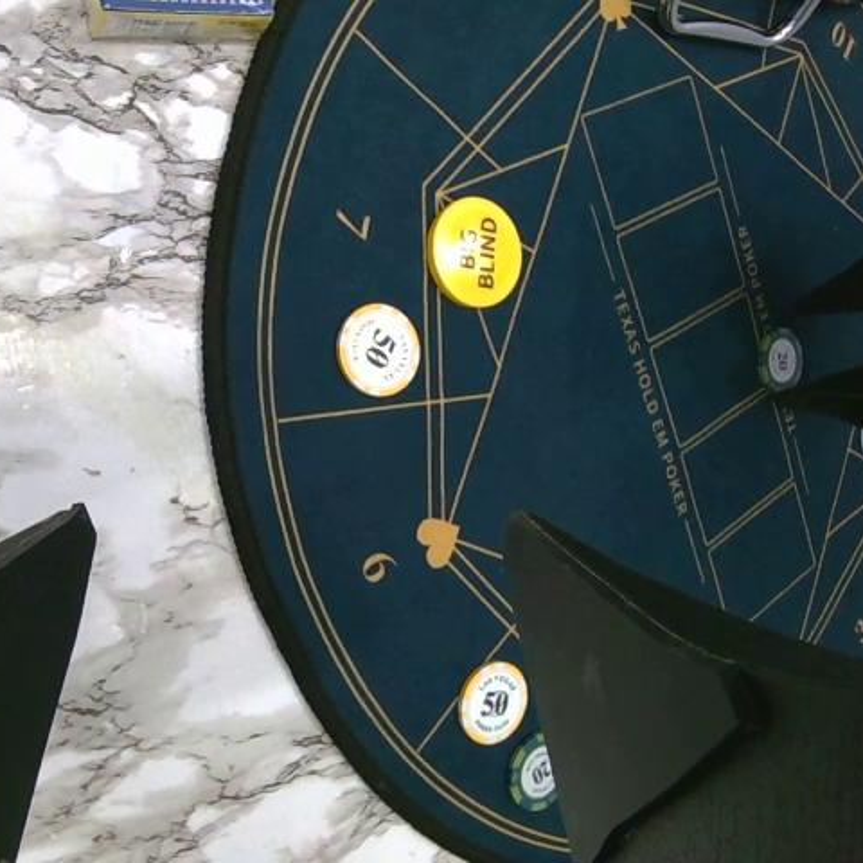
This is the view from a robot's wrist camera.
sideways offset of the green-rimmed chip near 531,774 from fingertips: 0.110 m right
the green-rimmed chip near 531,774 distance along gripper axis: 0.016 m
distance, fingertips to the yellow disc near 475,243: 0.218 m
